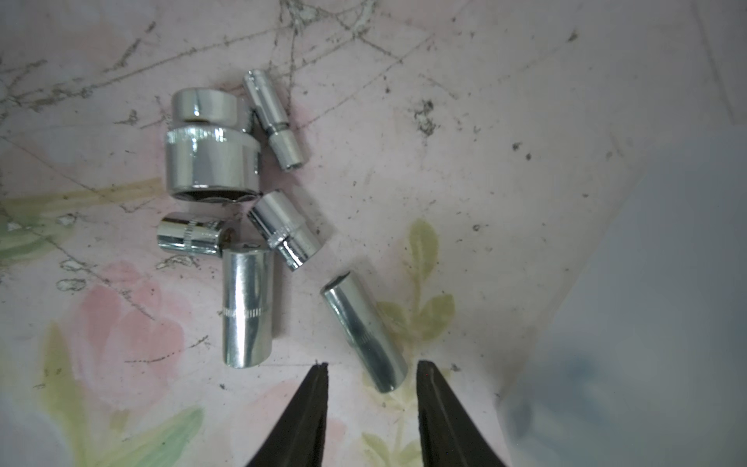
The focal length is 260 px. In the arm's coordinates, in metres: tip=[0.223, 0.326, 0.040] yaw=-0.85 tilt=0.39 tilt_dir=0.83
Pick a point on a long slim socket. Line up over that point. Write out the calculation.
Long slim socket: at (363, 332)
Where the gripper would land: (372, 358)
Error right in the picture ≈ -0.004 m
Error up in the picture ≈ 0.011 m
Picture right, in the arm's axes = (cos(yaw), sin(yaw)) = (cos(-0.85), sin(-0.85)) = (0.660, -0.751)
Picture up, in the arm's axes = (-sin(yaw), cos(yaw)) = (0.751, 0.660)
Move = error right × picture right + error up × picture up = -0.004 × (0.660, -0.751) + 0.011 × (0.751, 0.660) = (0.006, 0.010) m
Goal = tip + move = (0.223, 0.326) + (0.006, 0.010) = (0.229, 0.336) m
Distance to move = √(0.006² + 0.010²) = 0.012 m
Already lined up (within 0.02 m)? 0.012 < 0.02, so yes
